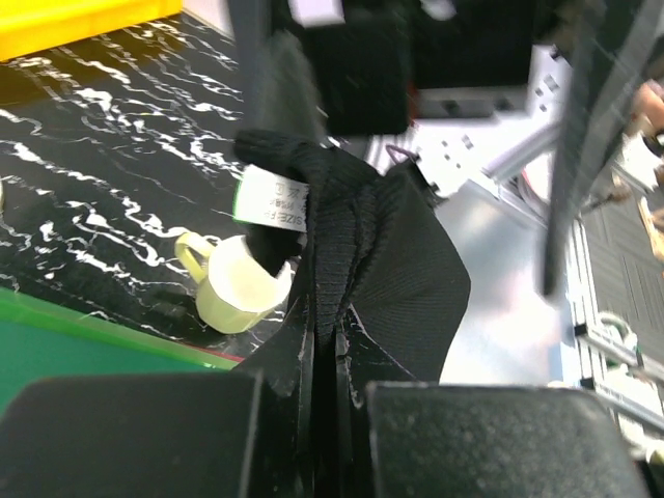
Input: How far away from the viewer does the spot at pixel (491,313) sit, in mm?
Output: 699 millimetres.
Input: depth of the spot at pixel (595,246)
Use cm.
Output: 269.3 centimetres.
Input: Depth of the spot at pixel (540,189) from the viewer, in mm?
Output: 861 millimetres.
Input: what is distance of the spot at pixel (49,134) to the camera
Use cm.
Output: 48.0 centimetres.
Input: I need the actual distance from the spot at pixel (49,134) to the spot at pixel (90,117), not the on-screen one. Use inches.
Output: 2.2 inches.
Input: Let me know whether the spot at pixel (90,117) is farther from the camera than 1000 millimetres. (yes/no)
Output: No.
